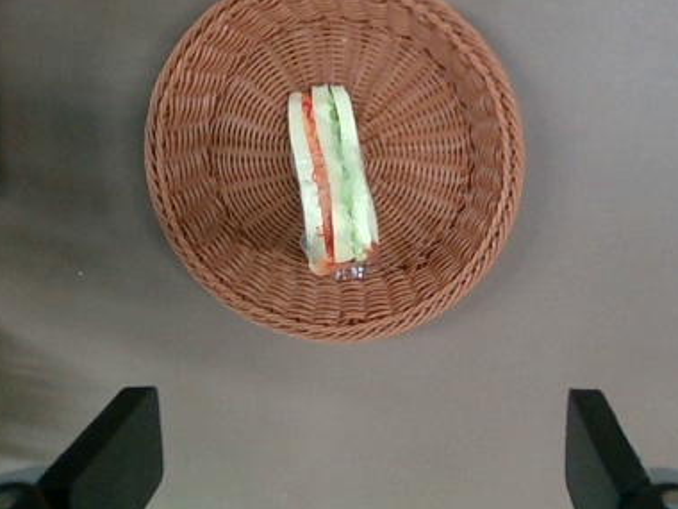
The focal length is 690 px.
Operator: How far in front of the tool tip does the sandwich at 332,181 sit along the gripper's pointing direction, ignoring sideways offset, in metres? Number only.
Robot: 0.348
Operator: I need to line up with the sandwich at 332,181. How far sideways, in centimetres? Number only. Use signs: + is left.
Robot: 5.0
